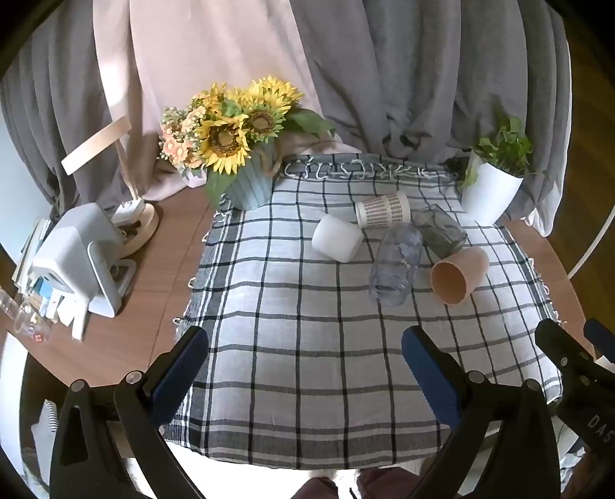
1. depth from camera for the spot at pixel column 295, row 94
Roughly 36.9 centimeters.
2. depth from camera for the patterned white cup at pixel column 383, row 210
Roughly 40.9 centimeters.
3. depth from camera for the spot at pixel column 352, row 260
Roughly 40.3 centimeters.
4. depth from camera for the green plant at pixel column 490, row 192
Roughly 38.1 centimeters.
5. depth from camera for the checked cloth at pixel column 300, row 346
Roughly 31.0 centimeters.
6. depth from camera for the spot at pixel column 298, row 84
Roughly 41.1 centimeters.
